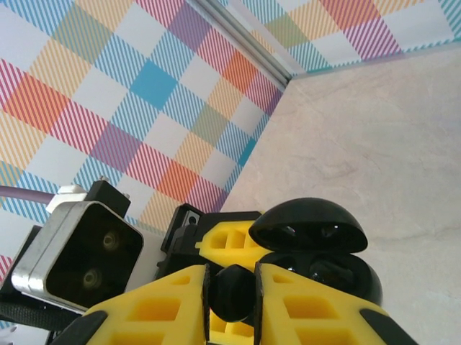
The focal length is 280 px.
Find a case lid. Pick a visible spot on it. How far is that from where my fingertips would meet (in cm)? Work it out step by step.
Where the fingertips would meet: pixel (231, 280), depth ~ 9.3 cm
Case lid: pixel (301, 224), depth ~ 11.1 cm
Forward = object depth - fingertip depth = 11.1 - 9.3 = 1.8 cm
Right of the fingertips ~ 2.8 cm
Down from the fingertips ~ -1.5 cm
Total distance = sqrt(forward**2 + right**2 + down**2) = sqrt(1.8**2 + 2.8**2 + (-1.5)**2) = 3.7 cm
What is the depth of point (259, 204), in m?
0.64
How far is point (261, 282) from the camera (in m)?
0.07
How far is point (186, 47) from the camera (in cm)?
70.0
